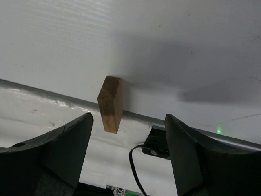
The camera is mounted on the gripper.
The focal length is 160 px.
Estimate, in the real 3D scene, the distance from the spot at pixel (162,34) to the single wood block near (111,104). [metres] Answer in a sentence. That's roughly 0.069 metres.
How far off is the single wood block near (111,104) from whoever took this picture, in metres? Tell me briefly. 0.139 metres, roughly.
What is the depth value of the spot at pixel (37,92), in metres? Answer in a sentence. I'd say 0.199 metres.
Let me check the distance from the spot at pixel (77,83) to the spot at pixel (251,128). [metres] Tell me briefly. Just about 0.195 metres.
